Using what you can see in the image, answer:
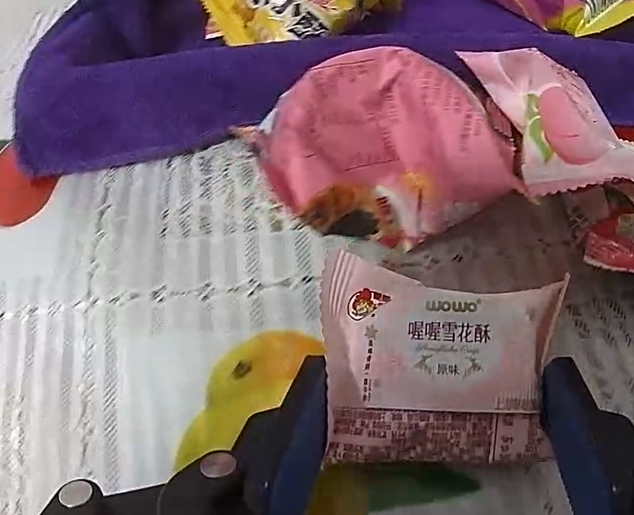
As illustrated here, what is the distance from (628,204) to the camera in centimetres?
13.2

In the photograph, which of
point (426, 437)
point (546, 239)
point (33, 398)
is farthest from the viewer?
point (546, 239)

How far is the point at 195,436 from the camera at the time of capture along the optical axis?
0.414 ft

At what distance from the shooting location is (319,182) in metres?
0.117

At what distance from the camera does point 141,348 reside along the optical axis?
0.462ft

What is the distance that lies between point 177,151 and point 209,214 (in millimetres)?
32

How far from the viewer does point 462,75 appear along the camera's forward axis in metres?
0.160

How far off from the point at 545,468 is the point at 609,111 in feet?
0.482

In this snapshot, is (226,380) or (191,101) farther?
(191,101)

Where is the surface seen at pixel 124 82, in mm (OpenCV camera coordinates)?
(-70, -58, 159)

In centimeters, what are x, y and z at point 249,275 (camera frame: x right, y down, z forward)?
(-2.1, 0.5, 15.4)

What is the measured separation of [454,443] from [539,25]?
212mm

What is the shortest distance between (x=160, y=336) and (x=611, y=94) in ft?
0.622

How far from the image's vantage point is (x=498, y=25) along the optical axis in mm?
222

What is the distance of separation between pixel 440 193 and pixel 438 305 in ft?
0.093

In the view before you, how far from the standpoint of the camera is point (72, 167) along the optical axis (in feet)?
0.583

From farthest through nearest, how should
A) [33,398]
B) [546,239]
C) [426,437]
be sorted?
1. [546,239]
2. [33,398]
3. [426,437]

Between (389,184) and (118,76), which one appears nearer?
(389,184)

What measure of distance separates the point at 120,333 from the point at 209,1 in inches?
5.94

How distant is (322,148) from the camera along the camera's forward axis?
125 mm

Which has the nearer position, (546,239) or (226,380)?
(226,380)

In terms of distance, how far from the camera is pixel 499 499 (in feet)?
0.364

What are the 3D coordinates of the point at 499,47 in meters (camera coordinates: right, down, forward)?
(0.063, -0.076, 0.159)
